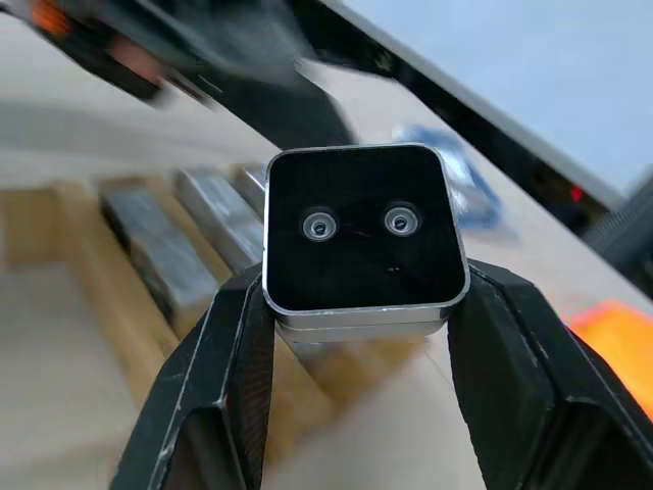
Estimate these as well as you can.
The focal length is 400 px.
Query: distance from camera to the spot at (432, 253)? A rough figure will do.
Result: About 9cm.
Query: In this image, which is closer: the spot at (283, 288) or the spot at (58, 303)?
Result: The spot at (283, 288), by the look of it.
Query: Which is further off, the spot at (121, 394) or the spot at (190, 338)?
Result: The spot at (121, 394) is the farther one.
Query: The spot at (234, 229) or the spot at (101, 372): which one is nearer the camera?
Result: the spot at (101, 372)
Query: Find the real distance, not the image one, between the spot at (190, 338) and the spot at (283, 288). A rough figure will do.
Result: Around 2cm, point to point.
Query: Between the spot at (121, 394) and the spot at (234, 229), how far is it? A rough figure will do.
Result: Straight line: 10cm.
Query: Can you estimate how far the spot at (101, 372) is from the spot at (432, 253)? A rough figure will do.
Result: 17cm or so.
